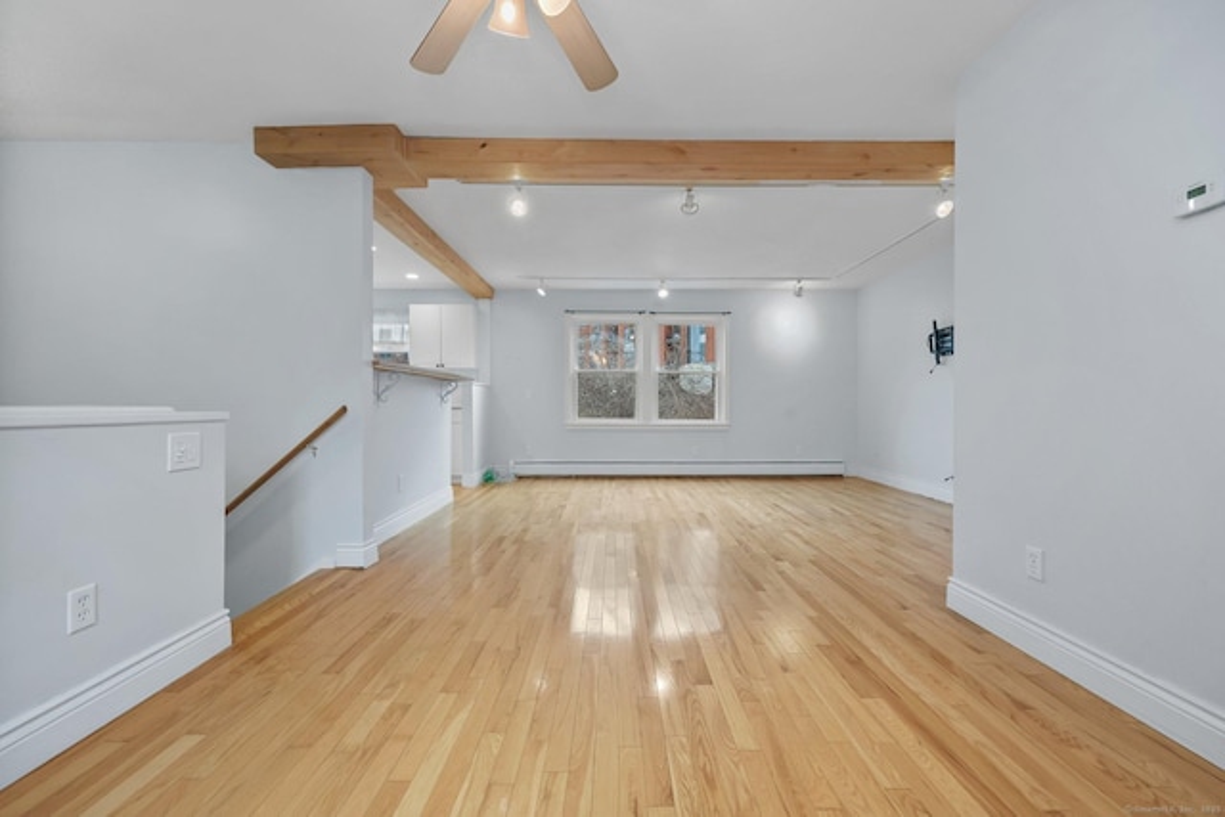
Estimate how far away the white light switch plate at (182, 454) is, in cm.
180.6
